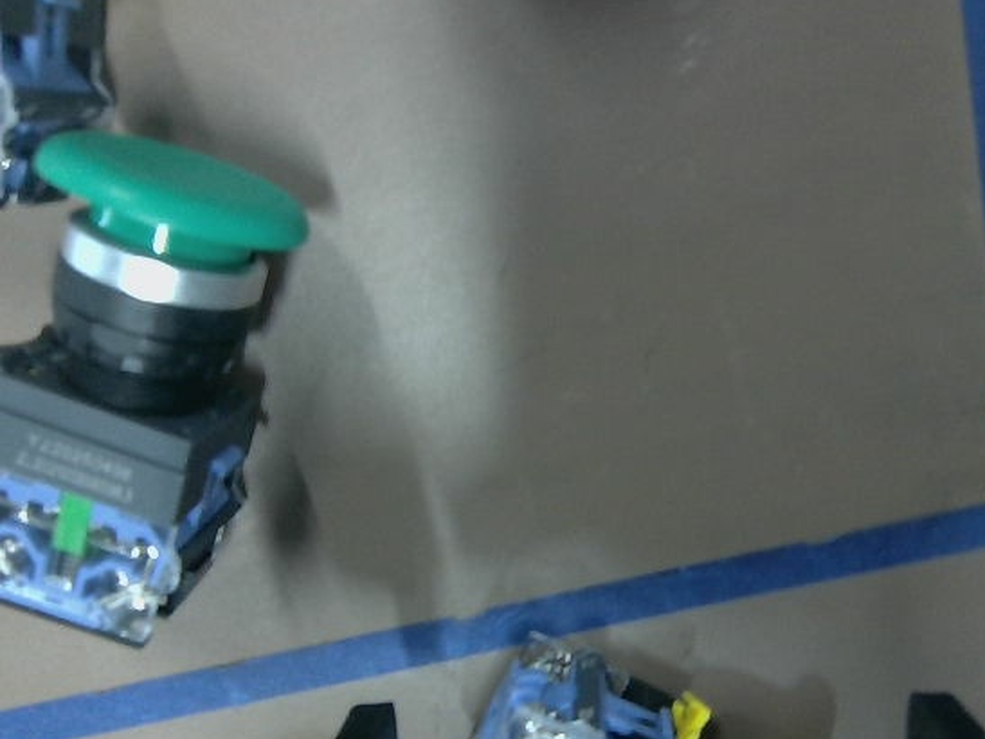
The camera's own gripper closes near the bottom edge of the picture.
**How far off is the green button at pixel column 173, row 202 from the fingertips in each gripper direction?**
Left by 71 millimeters, up by 92 millimeters and back by 31 millimeters.

